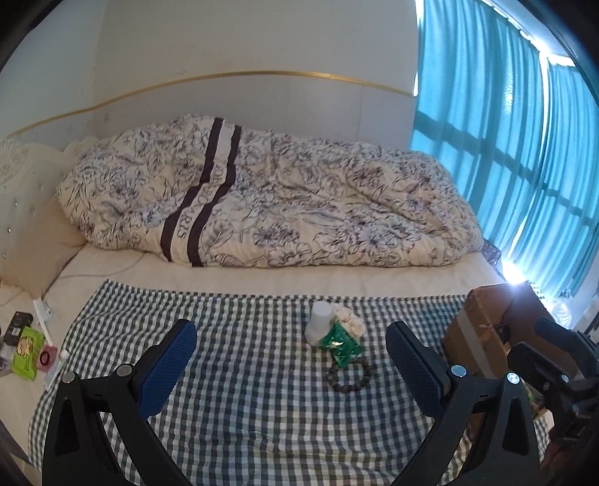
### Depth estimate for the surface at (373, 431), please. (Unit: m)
0.264

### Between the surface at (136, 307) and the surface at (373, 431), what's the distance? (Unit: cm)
53.2

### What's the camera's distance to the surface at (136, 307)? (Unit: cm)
43.2

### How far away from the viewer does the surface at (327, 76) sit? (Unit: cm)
92.5

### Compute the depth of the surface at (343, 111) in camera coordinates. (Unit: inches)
40.9

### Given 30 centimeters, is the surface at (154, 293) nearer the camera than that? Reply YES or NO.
NO.

